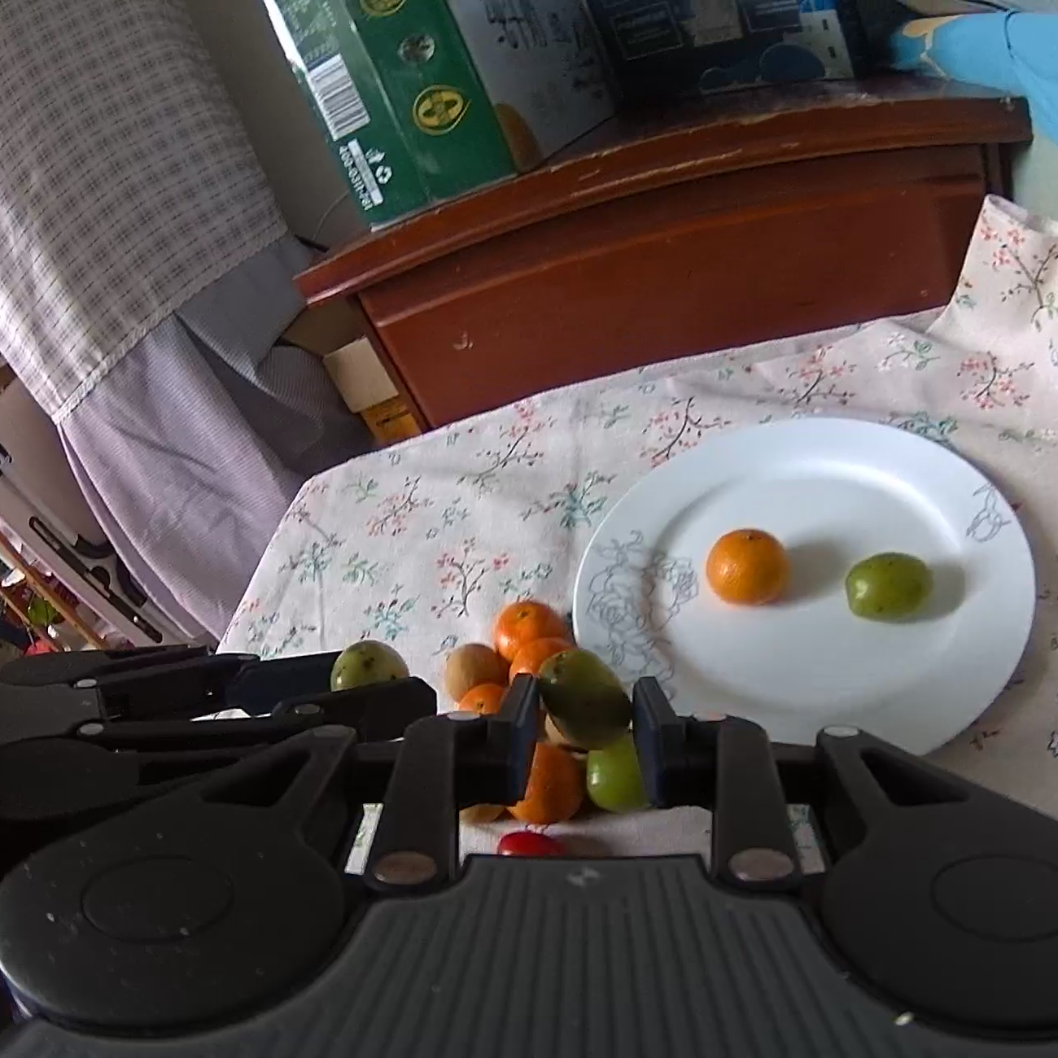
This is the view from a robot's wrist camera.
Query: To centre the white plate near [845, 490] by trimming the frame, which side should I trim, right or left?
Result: left
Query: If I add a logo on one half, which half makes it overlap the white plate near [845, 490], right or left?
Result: right
